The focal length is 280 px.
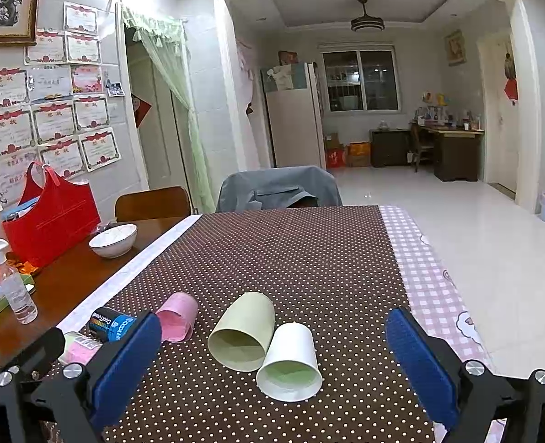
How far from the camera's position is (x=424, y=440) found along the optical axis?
193 mm

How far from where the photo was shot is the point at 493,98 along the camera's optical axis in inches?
103.91

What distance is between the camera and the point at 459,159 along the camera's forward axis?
3230 millimetres

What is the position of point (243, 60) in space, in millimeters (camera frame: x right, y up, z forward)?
(-317, 1775, 2737)

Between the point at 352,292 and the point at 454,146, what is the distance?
3786 mm

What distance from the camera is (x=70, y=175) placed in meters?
1.114

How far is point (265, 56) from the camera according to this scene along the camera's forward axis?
153.46 inches

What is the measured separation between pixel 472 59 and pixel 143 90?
13.720 ft

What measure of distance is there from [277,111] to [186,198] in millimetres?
3045

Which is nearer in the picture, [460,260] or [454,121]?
[460,260]

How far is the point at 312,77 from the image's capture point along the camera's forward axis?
353.0 cm

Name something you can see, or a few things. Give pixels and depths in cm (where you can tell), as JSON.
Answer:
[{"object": "dark blue printed cup", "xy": [112, 324], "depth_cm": 36.4}, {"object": "pale green cup", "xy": [243, 331]}, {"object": "small pink cup", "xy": [178, 317], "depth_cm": 41.9}, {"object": "white cup", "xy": [291, 365]}]

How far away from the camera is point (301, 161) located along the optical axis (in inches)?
158.14

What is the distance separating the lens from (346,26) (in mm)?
3843

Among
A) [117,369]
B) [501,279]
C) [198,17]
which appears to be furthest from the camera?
[198,17]

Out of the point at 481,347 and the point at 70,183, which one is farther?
the point at 70,183

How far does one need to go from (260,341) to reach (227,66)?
8.284 ft

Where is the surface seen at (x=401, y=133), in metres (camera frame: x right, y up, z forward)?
(2.200, 1.513, 4.315)
